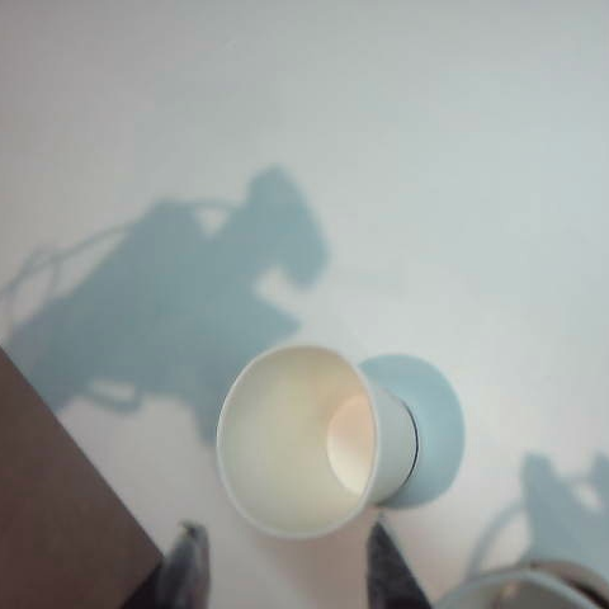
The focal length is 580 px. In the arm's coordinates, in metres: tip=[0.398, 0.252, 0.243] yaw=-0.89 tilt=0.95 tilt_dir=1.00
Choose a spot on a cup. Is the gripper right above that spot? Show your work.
Cup: at (316, 444)
Spot straight below the gripper: (502, 514)
Error right in the picture ≈ -0.098 m
Error up in the picture ≈ 0.033 m
Picture right, in the arm's axes = (cos(yaw), sin(yaw)) = (cos(-0.89), sin(-0.89)) = (0.629, -0.777)
Picture up, in the arm's axes = (-sin(yaw), cos(yaw)) = (0.777, 0.629)
Move = error right · picture right + error up · picture up = -0.098 · (0.629, -0.777) + 0.033 · (0.777, 0.629) = (-0.036, 0.097) m
New position = tip + move = (0.398, 0.252) + (-0.036, 0.097) = (0.362, 0.349) m
Length of the move = √((-0.036)² + 0.097²) = 0.103 m
Lined up (within 0.02 m)? 0.103 ≥ 0.02, so no
